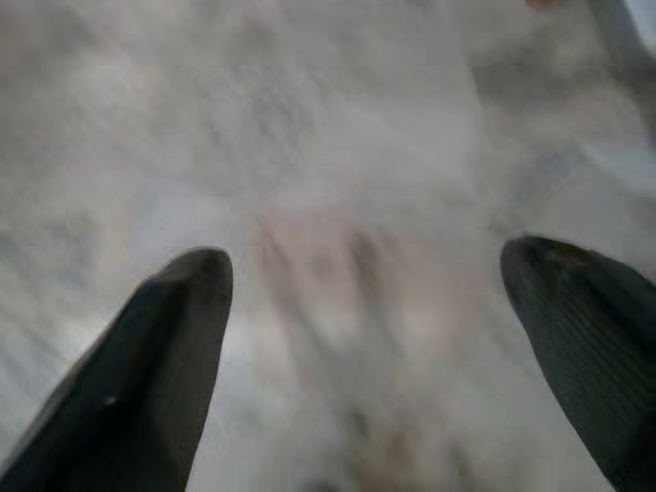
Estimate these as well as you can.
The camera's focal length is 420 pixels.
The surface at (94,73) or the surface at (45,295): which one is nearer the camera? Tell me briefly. Going with the surface at (45,295).
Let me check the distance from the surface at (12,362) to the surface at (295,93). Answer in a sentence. The distance is about 0.771 m.
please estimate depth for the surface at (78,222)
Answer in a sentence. Its depth is about 0.871 m.
